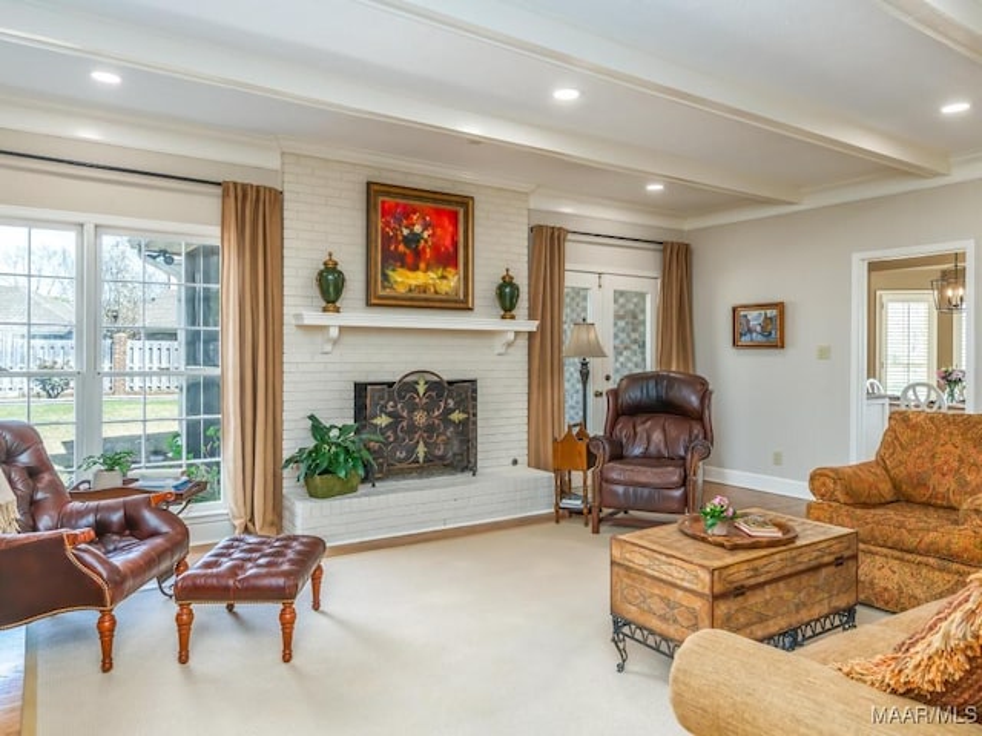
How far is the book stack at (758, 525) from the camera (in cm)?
279.1
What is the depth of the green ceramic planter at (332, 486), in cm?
448.0
